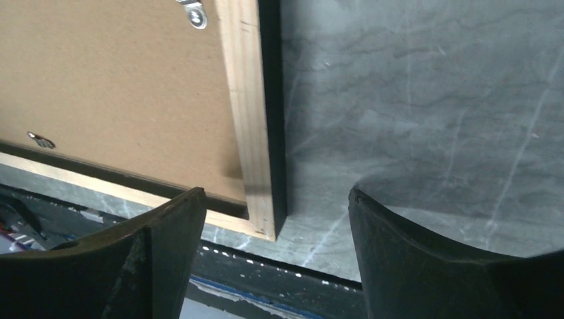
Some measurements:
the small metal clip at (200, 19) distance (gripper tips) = 3.4 inches
